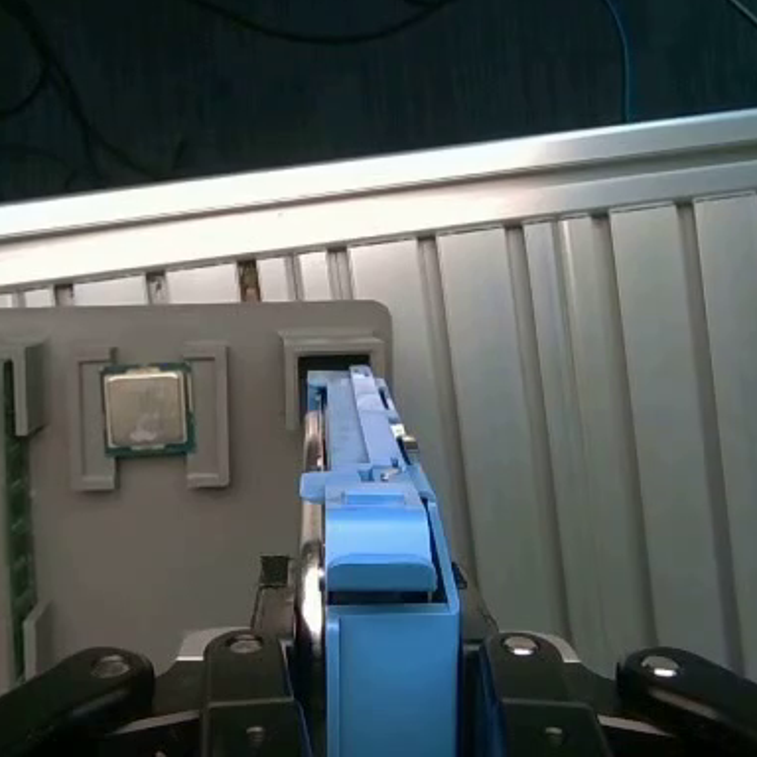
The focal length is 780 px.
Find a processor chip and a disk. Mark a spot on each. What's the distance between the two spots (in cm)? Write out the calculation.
Processor chip: pixel (146, 409), depth: about 32.1 cm
Disk: pixel (377, 572), depth: about 11.5 cm
Difference in the image plane: about 8.1 cm
Depth difference = 32.1 - 11.5 = 20.6 cm
Total distance = sqrt(difference in the image plane^2 + depth difference^2) = sqrt(8.1^2 + 20.6^2) = 22.1 cm
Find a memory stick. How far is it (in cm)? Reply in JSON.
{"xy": [14, 491], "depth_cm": 31.6}
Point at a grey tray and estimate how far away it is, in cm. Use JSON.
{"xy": [237, 552], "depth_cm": 33.4}
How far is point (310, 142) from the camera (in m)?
1.200
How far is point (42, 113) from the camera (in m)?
1.169
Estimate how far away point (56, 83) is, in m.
1.170
